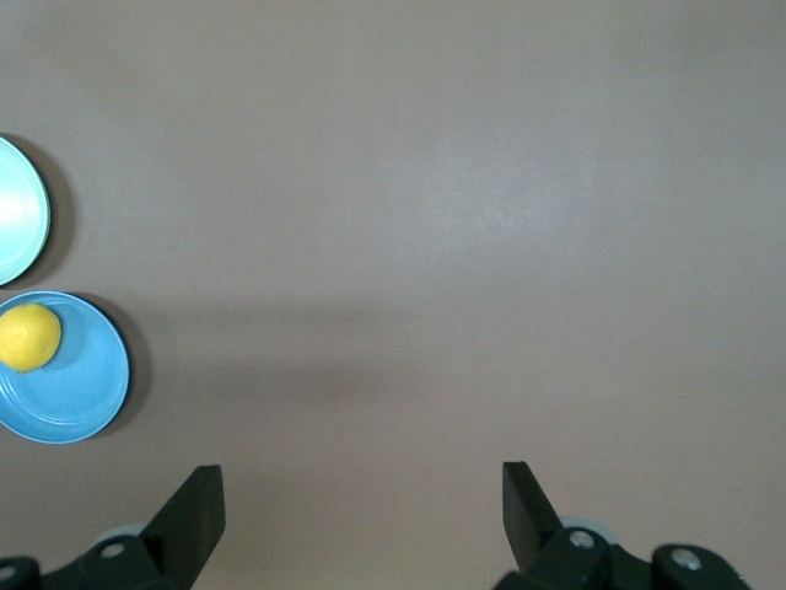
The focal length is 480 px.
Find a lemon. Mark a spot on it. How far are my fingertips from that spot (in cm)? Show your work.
Where the fingertips would meet: pixel (364, 470), depth ≈ 16.4 cm
Lemon: pixel (28, 337), depth ≈ 56.3 cm
Ahead = object depth - fingertip depth = 56.3 - 16.4 = 39.9 cm
Right of the fingertips ≈ -42.9 cm
Down from the fingertips ≈ -1.1 cm
Total distance = sqrt(ahead^2 + right^2 + down^2) = sqrt(39.9^2 + (-42.9)^2 + (-1.1)^2) = 58.6 cm
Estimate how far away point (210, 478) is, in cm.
13.8
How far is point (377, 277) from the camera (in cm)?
59.8
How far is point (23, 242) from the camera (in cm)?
58.8
